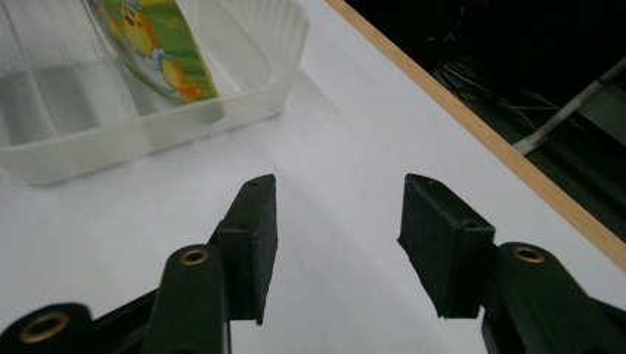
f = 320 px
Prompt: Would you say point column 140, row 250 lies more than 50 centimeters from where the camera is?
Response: No

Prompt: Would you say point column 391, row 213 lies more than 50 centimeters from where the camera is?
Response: No

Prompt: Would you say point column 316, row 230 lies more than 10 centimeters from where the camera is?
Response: Yes

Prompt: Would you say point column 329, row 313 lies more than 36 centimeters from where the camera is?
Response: No

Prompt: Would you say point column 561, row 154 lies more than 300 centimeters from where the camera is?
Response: No

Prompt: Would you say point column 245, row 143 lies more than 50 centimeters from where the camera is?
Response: No

